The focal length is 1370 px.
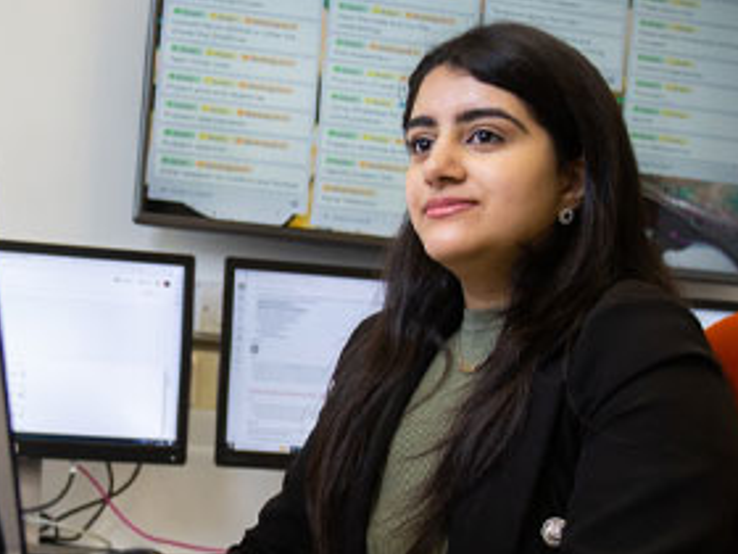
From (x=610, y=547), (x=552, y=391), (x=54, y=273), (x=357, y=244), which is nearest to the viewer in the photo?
(x=610, y=547)

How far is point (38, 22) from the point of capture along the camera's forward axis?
214 cm

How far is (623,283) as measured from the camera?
1287 millimetres

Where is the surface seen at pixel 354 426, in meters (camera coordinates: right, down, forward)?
(-0.02, 0.16, 1.47)

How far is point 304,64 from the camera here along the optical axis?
2283mm

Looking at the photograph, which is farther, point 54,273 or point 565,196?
point 54,273

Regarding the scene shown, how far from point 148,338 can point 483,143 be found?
77 cm

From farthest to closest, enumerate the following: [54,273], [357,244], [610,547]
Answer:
[357,244]
[54,273]
[610,547]

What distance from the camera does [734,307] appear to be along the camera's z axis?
7.70 ft

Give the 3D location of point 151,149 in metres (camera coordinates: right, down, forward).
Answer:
(-0.35, -0.21, 2.17)

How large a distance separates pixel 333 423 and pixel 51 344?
0.60 metres

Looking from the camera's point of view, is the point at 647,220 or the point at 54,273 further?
the point at 54,273

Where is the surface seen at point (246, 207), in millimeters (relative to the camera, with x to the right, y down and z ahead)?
(-203, -115, 2240)

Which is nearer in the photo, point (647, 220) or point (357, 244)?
point (647, 220)

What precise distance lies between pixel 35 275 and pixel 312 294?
0.43 metres

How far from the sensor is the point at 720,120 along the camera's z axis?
254cm

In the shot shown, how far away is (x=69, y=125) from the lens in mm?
2158

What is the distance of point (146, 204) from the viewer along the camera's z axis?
2.17 meters

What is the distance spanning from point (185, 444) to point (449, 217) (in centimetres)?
75

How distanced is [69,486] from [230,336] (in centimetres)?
35

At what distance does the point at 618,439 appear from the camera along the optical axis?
112cm

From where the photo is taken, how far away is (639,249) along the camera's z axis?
4.64 ft

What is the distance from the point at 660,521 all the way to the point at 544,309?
34 centimetres
